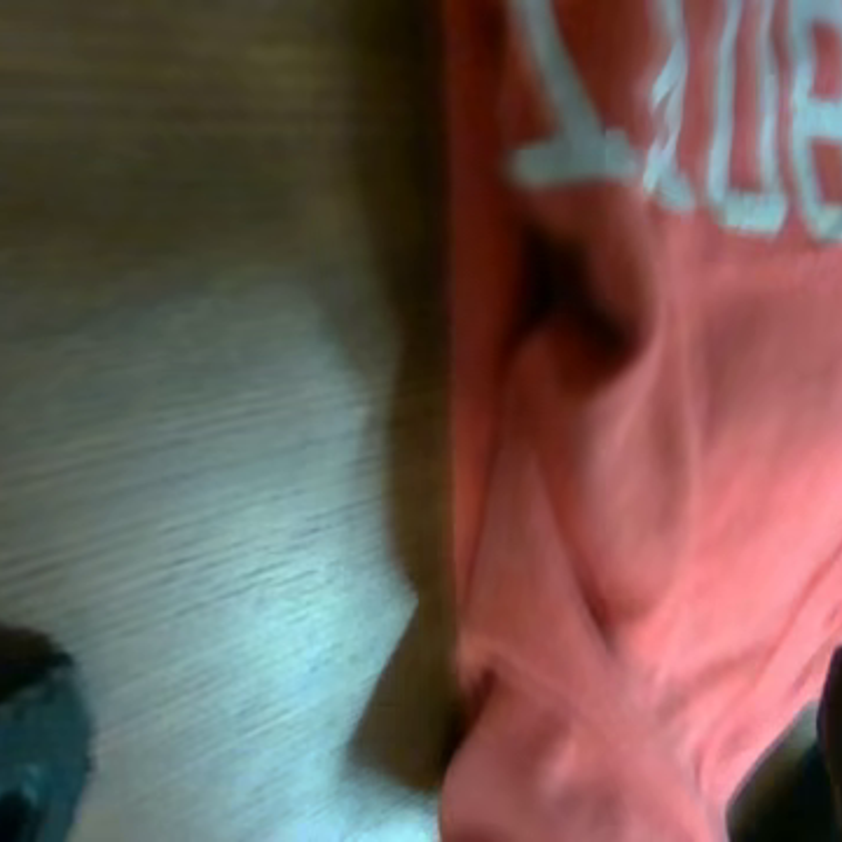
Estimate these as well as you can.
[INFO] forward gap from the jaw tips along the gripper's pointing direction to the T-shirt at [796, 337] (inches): 2.7
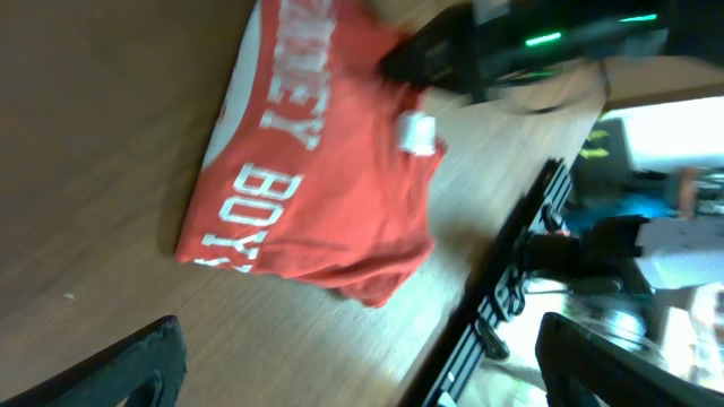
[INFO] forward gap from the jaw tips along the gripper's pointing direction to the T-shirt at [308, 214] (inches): 6.5
